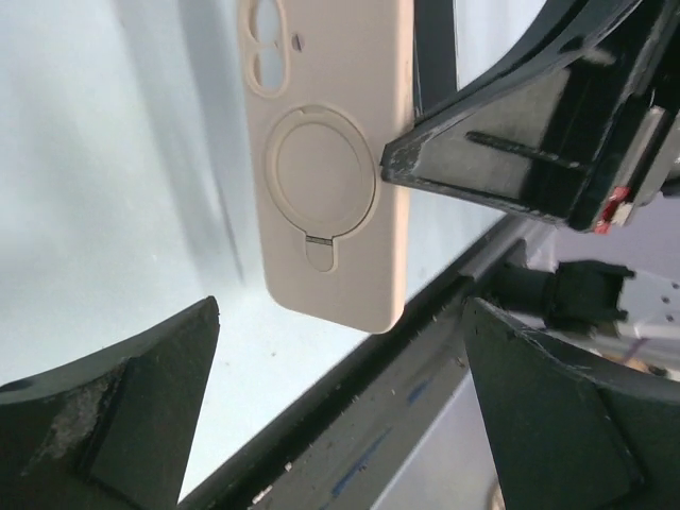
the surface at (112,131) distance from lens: 176 mm
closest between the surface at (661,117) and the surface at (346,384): the surface at (661,117)
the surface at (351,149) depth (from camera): 166 mm
